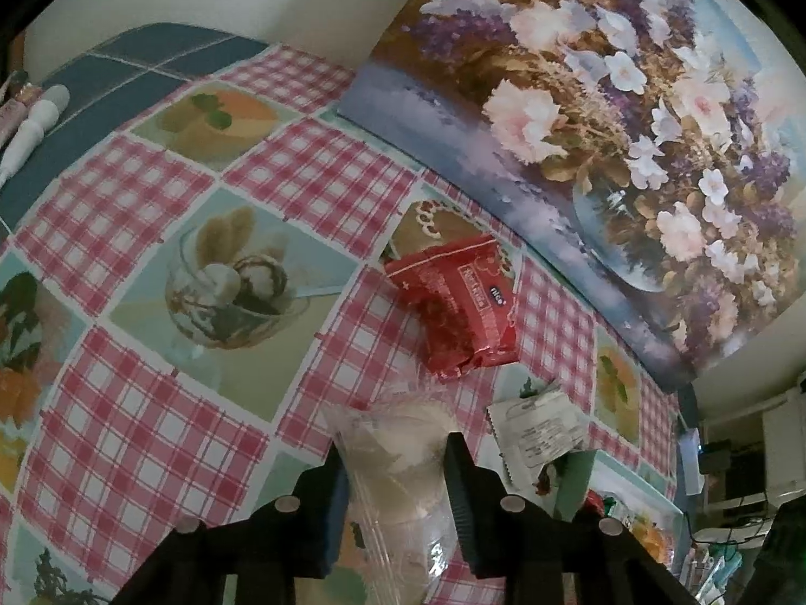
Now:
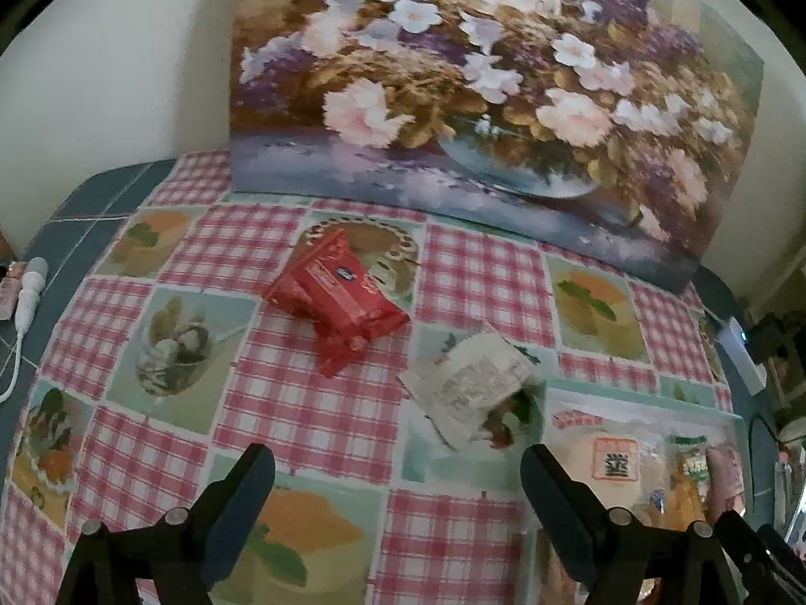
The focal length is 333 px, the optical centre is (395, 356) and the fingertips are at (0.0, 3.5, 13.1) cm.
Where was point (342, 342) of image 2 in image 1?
[460, 361]
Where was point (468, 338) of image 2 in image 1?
[550, 393]
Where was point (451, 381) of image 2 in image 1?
[532, 430]
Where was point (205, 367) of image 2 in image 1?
[277, 325]
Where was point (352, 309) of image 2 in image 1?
[492, 336]
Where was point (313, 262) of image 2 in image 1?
[466, 266]
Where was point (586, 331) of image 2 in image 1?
[609, 407]
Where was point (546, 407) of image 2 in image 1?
[591, 474]
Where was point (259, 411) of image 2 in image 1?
[345, 408]
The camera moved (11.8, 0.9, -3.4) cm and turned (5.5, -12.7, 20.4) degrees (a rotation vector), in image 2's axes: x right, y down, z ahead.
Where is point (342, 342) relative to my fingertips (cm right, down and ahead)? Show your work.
Same point in image 1: (460, 361)
Lens distortion: small
With the camera's turn undone = (460, 361) rotated by (-5.5, 12.7, -20.4) degrees = (544, 356)
Parallax in x = 544 − 342 = 202 px
Pixels from centre = 544 − 395 = 149 px
Depth = (focal length × move right − pixels from centre × move ahead) ÷ parallax = (333 × 11.8 − 149 × (-3.4)) ÷ 202 = (3929.4 − (-506.6)) ÷ 202 = 4436 ÷ 202 = 22.0 cm
Right of the camera = (x − centre x) × depth ÷ focal length = (342 − 395) × 22.0 ÷ 333 = -3.5 cm
Down from the camera = (y − centre y) × depth ÷ focal length = (342 − 356) × 22.0 ÷ 333 = -0.9 cm
From the fingertips = (right, down, depth) − fingertips = (-3.5, -0.9, 22.0) − (0.0, 3.5, 13.1) = (-3.5, -4.4, 8.9) cm
Is that point where the fingertips would close? no
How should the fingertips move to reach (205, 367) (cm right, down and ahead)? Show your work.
Same point in image 1: (277, 325)
Lens distortion: too large to triangulate
Estimated depth ≈ 22.0 cm
Right of the camera ≈ -14.2 cm
Down from the camera ≈ 0.8 cm
From the fingertips = (right, down, depth) − fingertips = (-14.2, 0.8, 22.0) − (0.0, 3.5, 13.1) = (-14.2, -2.7, 8.9) cm
Is that point where the fingertips would close? no
